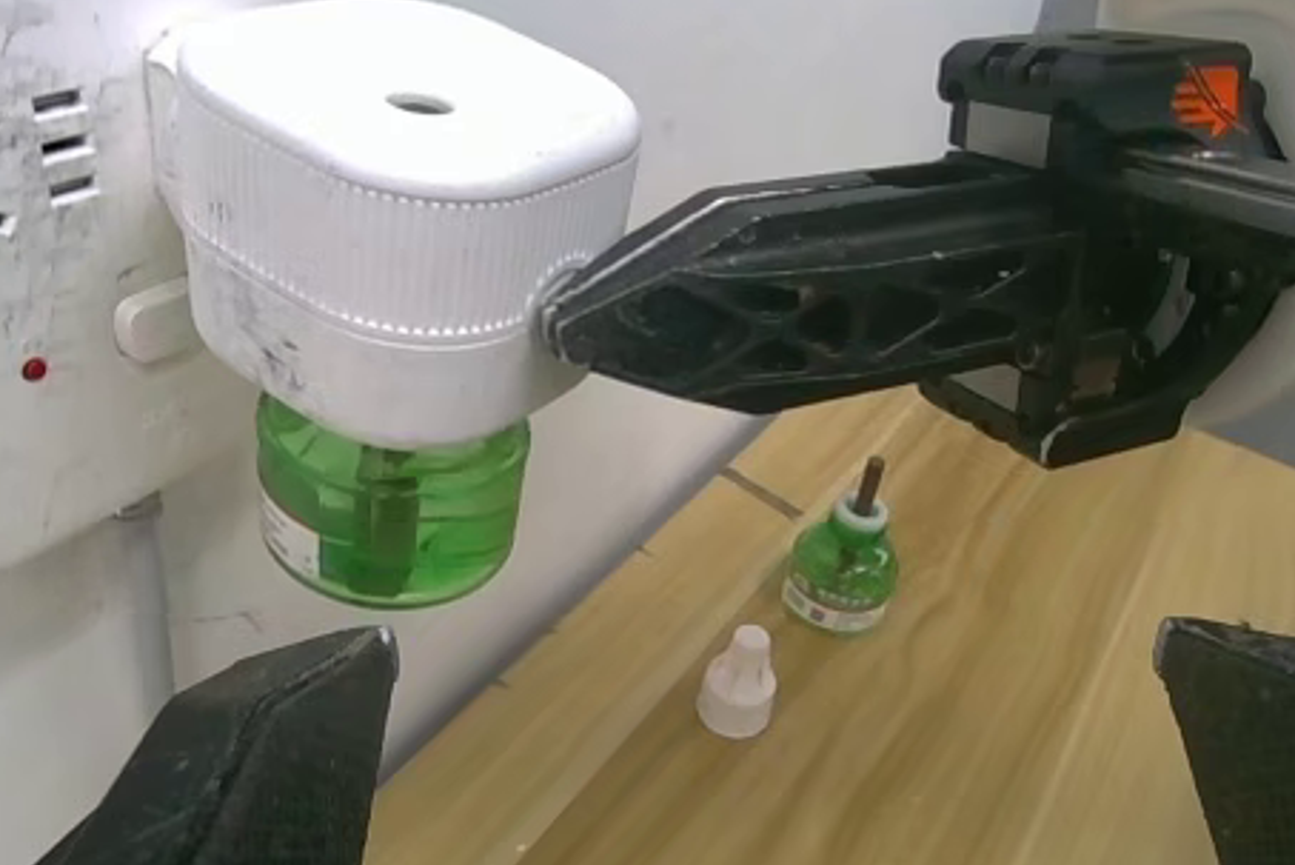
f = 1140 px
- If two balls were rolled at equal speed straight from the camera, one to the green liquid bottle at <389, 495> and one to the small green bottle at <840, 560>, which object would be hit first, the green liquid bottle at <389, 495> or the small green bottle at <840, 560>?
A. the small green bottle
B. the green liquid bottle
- B
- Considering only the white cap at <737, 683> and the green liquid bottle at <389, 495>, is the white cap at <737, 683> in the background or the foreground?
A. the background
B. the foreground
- A
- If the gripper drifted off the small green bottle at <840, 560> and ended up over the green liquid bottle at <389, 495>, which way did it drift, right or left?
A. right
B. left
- B
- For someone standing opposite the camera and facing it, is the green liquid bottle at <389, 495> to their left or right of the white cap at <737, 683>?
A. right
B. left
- A
